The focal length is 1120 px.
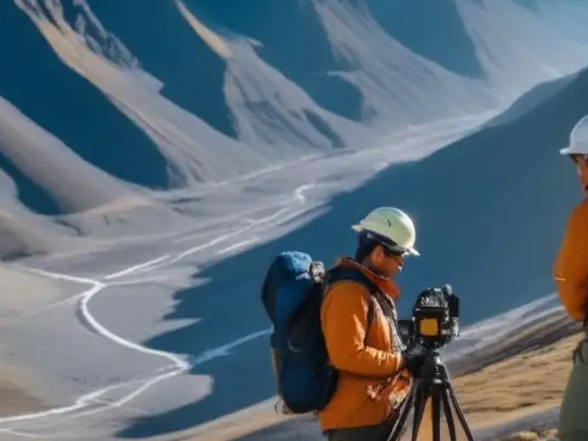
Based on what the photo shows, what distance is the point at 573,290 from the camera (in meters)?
9.40

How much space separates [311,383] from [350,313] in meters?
0.78

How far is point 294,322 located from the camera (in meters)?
9.92

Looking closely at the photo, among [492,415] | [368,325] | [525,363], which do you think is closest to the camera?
[368,325]

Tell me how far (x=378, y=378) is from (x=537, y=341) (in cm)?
6220

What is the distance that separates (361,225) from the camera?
9.95 meters

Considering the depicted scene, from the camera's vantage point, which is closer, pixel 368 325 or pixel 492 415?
pixel 368 325

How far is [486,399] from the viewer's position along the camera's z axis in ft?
149

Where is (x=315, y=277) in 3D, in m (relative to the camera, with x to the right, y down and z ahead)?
(0.19, 0.51, 10.14)

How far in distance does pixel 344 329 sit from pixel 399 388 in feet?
4.08

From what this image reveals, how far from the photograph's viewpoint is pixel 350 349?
962 centimetres

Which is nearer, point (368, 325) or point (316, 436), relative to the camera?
point (368, 325)

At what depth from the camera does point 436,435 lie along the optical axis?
10420 mm

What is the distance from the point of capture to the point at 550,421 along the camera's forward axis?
32.6m

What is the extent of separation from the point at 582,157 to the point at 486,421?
1184 inches

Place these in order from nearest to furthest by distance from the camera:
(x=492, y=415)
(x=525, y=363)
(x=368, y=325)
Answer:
1. (x=368, y=325)
2. (x=492, y=415)
3. (x=525, y=363)

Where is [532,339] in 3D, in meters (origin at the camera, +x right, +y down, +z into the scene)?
(15.55, 7.81, 72.14)

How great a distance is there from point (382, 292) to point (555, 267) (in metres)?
1.59

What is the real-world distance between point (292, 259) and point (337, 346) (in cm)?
96

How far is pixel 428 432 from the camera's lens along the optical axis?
3379 cm

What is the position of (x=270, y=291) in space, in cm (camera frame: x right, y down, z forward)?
(-21, 64, 1018)

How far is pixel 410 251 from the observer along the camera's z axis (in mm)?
10132

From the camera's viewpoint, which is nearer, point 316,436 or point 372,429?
point 372,429
